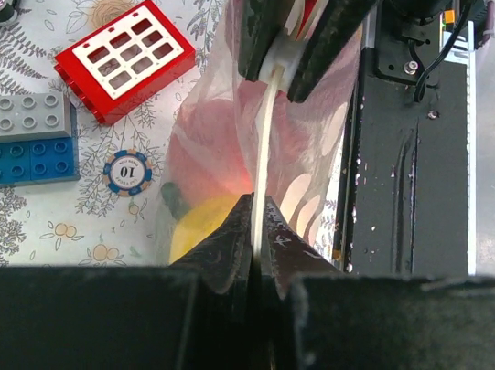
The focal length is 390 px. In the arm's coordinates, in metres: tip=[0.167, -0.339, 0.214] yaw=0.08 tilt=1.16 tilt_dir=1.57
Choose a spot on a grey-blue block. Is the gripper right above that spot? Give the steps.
Grey-blue block: pixel (24, 137)
Going straight down, the gripper lands at: (216, 239)
Error right in the image: about -0.152 m
Error up in the image: about 0.071 m
Image right, in the arm's axes = (cos(yaw), sin(yaw)) = (cos(0.08), sin(0.08)) = (0.997, 0.080)
Image up, in the arm's axes = (-sin(yaw), cos(yaw)) = (-0.080, 0.997)
Move = error right * image right + error up * image up = -0.152 * (0.997, 0.080) + 0.071 * (-0.080, 0.997) = (-0.157, 0.059) m
Target = tip + move = (0.167, -0.339) + (-0.157, 0.059) = (0.010, -0.280) m
Length of the move = sqrt((-0.157)^2 + 0.059^2) = 0.168 m
Lined up (within 0.02 m)? 0.168 >= 0.02, so no
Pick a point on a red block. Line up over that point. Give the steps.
Red block: pixel (124, 68)
Going straight down, the gripper lands at: (216, 239)
Error right in the image: about -0.083 m
Error up in the image: about 0.134 m
Image right, in the arm's axes = (cos(yaw), sin(yaw)) = (cos(0.08), sin(0.08)) = (0.997, 0.080)
Image up, in the arm's axes = (-sin(yaw), cos(yaw)) = (-0.080, 0.997)
Move = error right * image right + error up * image up = -0.083 * (0.997, 0.080) + 0.134 * (-0.080, 0.997) = (-0.093, 0.127) m
Target = tip + move = (0.167, -0.339) + (-0.093, 0.127) = (0.074, -0.212) m
Length of the move = sqrt((-0.093)^2 + 0.127^2) = 0.157 m
Lined up before the move (within 0.02 m)? 0.157 >= 0.02, so no
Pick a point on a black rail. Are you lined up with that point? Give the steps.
Black rail: pixel (394, 169)
Going straight down, the gripper lands at: (216, 239)
Error right in the image: about 0.171 m
Error up in the image: about 0.070 m
Image right, in the arm's axes = (cos(yaw), sin(yaw)) = (cos(0.08), sin(0.08)) = (0.997, 0.080)
Image up, in the arm's axes = (-sin(yaw), cos(yaw)) = (-0.080, 0.997)
Move = error right * image right + error up * image up = 0.171 * (0.997, 0.080) + 0.070 * (-0.080, 0.997) = (0.165, 0.083) m
Target = tip + move = (0.167, -0.339) + (0.165, 0.083) = (0.332, -0.256) m
Length of the move = sqrt(0.165^2 + 0.083^2) = 0.185 m
Lined up (within 0.02 m)? 0.185 >= 0.02, so no
